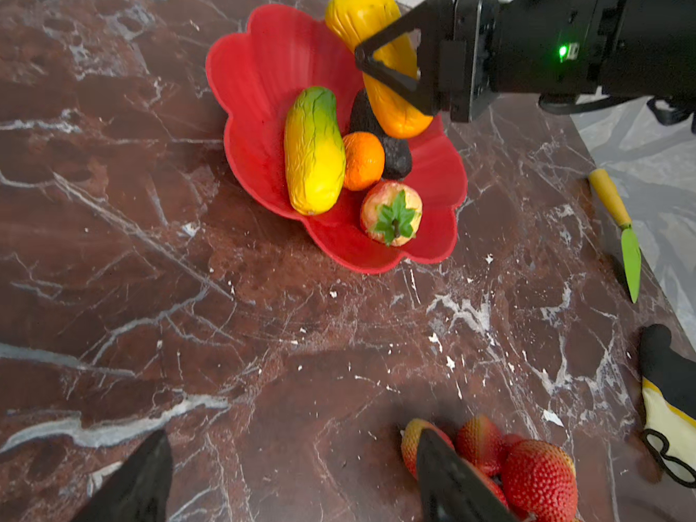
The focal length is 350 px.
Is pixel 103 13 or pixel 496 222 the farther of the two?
pixel 496 222

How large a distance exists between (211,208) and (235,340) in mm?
96

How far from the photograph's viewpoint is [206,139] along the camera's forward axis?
0.906 ft

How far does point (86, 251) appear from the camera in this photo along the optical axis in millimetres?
201

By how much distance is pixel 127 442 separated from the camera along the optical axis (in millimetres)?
183

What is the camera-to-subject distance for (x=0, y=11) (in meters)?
0.216

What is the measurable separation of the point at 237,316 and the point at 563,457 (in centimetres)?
22.0

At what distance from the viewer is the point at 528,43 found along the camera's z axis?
0.212 m

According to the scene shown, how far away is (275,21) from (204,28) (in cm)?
7.6

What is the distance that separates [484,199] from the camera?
1.549 ft

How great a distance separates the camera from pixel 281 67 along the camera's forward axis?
316mm

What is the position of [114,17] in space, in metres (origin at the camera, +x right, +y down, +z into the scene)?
(-0.199, -0.194, 0.266)

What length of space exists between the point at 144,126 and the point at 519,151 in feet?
1.726

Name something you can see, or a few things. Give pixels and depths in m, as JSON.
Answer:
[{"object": "green trowel", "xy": [630, 252], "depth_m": 0.584}, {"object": "yellow-orange oblong fruit", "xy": [364, 19], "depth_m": 0.262}, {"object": "yellow-black glove", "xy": [688, 398], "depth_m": 0.501}, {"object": "red flower-shaped fruit bowl", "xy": [266, 73], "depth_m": 0.303}, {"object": "small orange ball", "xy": [362, 161], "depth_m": 0.306}, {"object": "strawberry", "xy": [391, 205], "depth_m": 0.287}]

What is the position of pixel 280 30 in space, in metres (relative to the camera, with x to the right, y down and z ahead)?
(-0.062, -0.194, 0.304)

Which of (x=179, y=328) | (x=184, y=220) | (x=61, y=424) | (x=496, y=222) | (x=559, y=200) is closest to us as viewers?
(x=61, y=424)

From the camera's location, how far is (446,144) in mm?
376

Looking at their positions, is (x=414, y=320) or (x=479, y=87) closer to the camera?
(x=479, y=87)
